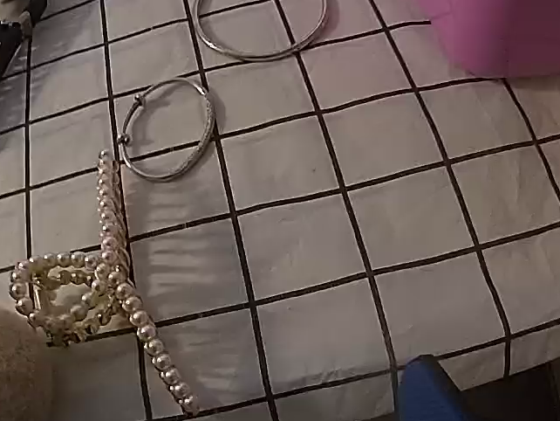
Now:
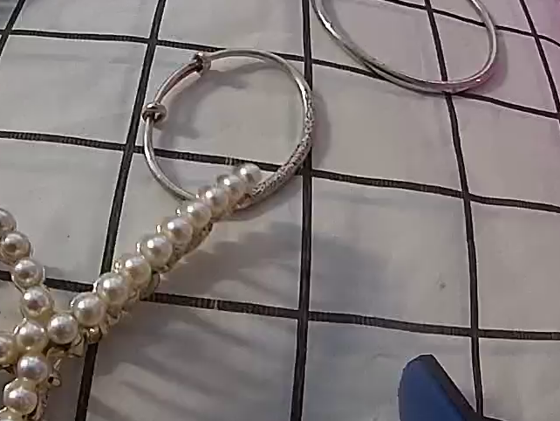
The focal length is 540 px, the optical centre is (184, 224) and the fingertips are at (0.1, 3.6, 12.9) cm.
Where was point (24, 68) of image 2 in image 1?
[46, 141]
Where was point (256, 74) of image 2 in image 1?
[173, 94]
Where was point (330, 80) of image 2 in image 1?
[218, 78]
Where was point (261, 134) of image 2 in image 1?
[186, 127]
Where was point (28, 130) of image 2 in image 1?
[62, 175]
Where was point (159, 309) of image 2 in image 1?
[153, 239]
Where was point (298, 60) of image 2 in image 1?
[196, 74]
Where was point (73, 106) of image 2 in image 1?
[81, 152]
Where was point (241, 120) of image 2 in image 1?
[172, 124]
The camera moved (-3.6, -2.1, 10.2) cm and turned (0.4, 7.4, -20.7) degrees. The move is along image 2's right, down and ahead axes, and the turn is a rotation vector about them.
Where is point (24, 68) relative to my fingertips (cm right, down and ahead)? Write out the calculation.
Match in image 1: (46, 141)
Lens distortion: too large to triangulate
Depth ≈ 15.0 cm
Right of the camera ≈ -4.7 cm
Down from the camera ≈ -4.6 cm
Offset = (right, down, depth) - fingertips = (-4.7, -4.6, 15.0) - (0.1, 3.6, 12.9) = (-4.8, -8.2, 2.1) cm
Would the fingertips close on that exact spot? no
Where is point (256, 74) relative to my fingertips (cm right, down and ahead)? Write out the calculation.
Match in image 1: (173, 94)
Lens distortion: small
Without the rotation = (173, 94) rotated by (-0.4, -7.4, 20.7) degrees = (151, 89)
Parallax in x = 151 - 256 = -105 px
Pixels from centre = 151 - 184 = -33 px
Depth = (focal length * move right - pixels from centre * move ahead) / parallax = (540 * (-3.6) - (-33) * 10.2) / (-105) = (-1944 - (-336.6)) / (-105) = -1607.4 / (-105) = 15.3 cm
Right of the camera ≈ 2.1 cm
Down from the camera ≈ -4.4 cm
Offset = (right, down, depth) - fingertips = (2.1, -4.4, 15.3) - (0.1, 3.6, 12.9) = (2.0, -8.0, 2.4) cm
Would the fingertips close on that exact spot? no
